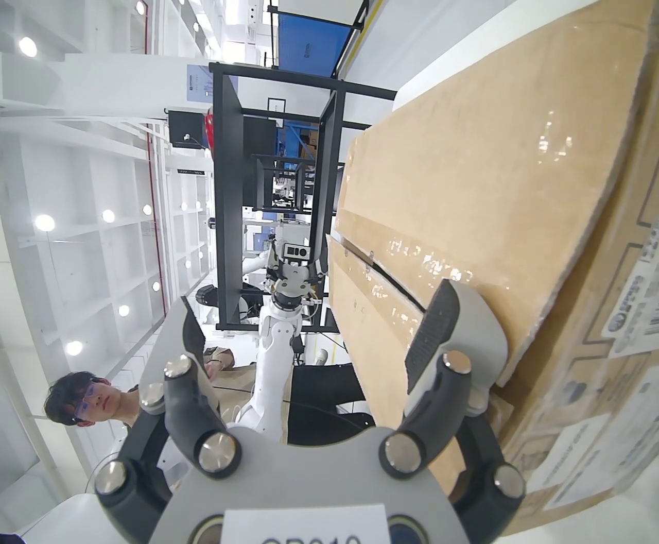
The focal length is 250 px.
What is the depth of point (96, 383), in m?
0.875
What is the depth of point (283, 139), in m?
3.169
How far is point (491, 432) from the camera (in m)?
0.072
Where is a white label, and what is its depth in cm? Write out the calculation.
Pixel: (346, 524)
Opposite edges: (223, 524), (387, 524)
Apparent span = 387 − 223 = 164 px
Actual span ≈ 3.1 cm
Depth = focal length × actual span ÷ apparent span = 250 × 3.1 ÷ 164 = 4.7 cm
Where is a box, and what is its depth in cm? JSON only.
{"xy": [527, 193], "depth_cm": 7.8}
